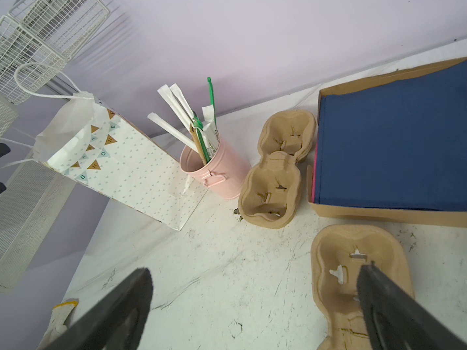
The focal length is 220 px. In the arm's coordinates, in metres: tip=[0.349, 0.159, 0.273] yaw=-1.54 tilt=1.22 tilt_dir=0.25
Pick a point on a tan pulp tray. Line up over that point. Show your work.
Tan pulp tray: pixel (350, 267)
Where the gripper would land: (351, 317)
Error right in the image ≈ 0.007 m
Error up in the image ≈ 0.053 m
Image right, in the arm's axes = (cos(yaw), sin(yaw)) = (cos(-1.54), sin(-1.54)) = (0.031, -1.000)
Image up, in the arm's axes = (-sin(yaw), cos(yaw)) = (1.000, 0.031)
Move = error right × image right + error up × image up = 0.007 × (0.031, -1.000) + 0.053 × (1.000, 0.031) = (0.053, -0.005) m
New position = tip + move = (0.349, 0.159) + (0.053, -0.005) = (0.402, 0.154) m
Distance to move = √(0.053² + (-0.005)²) = 0.053 m
Lined up before the move (within 0.02 m)? 0.053 ≥ 0.02, so no
